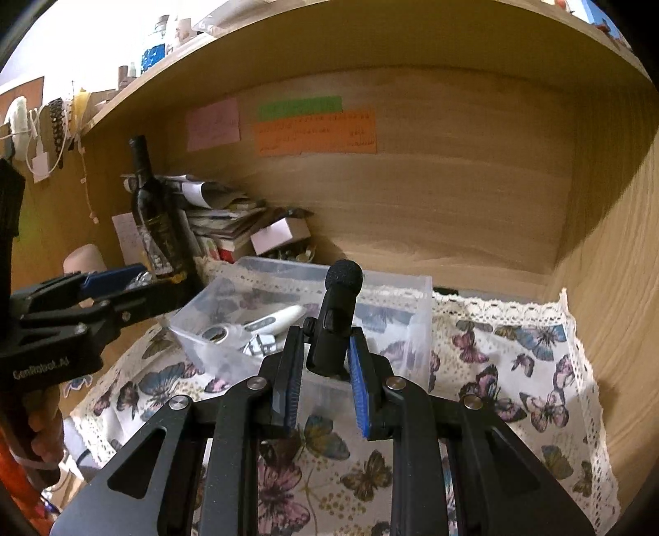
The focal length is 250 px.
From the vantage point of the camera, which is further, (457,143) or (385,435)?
(457,143)

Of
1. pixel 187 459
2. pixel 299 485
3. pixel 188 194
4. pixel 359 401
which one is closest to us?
pixel 187 459

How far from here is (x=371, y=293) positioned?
1.199 ft

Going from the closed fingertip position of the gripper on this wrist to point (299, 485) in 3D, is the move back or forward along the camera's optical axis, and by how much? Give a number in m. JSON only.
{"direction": "forward", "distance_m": 0.029}

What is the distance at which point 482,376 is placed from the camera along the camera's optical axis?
0.230m

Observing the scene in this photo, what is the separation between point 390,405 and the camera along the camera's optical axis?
7.1cm

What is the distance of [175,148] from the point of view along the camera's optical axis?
1.482 ft

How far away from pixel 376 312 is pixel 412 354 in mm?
86

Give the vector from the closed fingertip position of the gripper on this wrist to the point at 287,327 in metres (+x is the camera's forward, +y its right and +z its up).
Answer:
(0.190, -0.046, -0.032)

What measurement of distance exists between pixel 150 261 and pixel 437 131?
47.3cm

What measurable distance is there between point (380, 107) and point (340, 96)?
6.2 centimetres

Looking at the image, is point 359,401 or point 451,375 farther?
point 451,375

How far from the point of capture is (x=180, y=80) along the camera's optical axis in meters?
0.262

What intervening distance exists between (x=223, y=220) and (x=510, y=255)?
45.5 centimetres

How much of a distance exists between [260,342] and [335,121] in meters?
0.321

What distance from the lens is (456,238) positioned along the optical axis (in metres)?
0.355

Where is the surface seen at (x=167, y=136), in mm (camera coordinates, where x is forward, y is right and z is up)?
(439, -354, 313)

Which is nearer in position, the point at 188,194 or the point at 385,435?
the point at 385,435

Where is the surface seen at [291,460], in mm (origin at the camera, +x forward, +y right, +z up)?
(180, -28, -165)

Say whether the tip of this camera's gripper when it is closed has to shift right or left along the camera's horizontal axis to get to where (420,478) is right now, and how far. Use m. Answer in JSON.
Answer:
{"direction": "right", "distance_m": 0.021}

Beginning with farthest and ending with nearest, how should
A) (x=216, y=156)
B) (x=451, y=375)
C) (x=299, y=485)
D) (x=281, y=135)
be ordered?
(x=216, y=156), (x=281, y=135), (x=451, y=375), (x=299, y=485)

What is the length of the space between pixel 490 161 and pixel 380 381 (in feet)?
1.146

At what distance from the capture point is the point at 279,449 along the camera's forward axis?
18.9cm

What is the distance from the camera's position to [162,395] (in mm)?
235

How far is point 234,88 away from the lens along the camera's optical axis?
33.2cm

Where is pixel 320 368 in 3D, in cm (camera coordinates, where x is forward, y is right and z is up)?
(10.6, -0.1, -4.2)

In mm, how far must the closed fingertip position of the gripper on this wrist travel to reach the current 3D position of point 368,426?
66
